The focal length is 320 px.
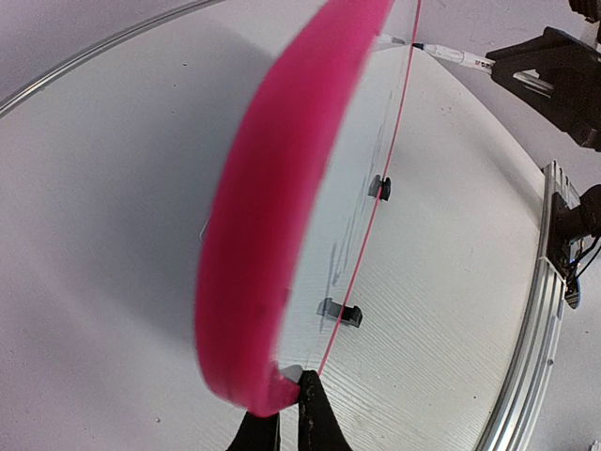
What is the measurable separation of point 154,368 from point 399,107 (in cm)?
47.2

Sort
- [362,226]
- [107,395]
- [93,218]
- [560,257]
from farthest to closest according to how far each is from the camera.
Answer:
[560,257] → [362,226] → [93,218] → [107,395]

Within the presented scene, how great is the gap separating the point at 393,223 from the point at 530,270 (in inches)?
11.59

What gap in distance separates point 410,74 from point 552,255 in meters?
0.42

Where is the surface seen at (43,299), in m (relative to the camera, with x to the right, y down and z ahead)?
(-0.222, 0.071, 0.219)

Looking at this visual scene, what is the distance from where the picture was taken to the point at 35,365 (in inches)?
7.66

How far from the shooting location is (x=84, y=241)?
9.87 inches

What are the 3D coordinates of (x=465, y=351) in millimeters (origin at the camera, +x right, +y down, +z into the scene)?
(212, 162, 330)

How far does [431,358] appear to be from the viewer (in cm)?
31.4

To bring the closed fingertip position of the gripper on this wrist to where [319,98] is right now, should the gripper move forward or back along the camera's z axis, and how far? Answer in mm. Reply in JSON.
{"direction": "back", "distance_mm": 21}

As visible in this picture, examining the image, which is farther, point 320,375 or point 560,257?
point 560,257

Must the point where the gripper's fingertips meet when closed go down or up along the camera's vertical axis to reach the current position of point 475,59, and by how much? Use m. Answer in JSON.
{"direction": "up", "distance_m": 0.161}

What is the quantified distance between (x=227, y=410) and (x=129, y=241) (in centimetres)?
17.4

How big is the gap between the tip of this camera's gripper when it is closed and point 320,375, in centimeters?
20.3

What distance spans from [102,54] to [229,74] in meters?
0.18

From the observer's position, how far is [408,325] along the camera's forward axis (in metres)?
0.32

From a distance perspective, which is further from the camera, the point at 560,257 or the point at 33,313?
the point at 560,257

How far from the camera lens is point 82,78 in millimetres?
312

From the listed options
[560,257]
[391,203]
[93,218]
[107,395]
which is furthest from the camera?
[560,257]

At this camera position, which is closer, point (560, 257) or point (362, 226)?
point (362, 226)

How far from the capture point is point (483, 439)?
0.945ft

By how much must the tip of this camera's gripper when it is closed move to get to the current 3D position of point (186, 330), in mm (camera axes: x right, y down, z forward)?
(-91, 43, 160)

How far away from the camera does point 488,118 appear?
0.56 metres

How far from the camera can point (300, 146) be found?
0.07 m

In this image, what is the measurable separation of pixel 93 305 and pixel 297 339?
0.611 feet

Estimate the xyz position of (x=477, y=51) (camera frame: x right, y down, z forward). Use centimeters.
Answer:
(39.2, -35.6, 53.4)

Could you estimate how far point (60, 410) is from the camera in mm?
188
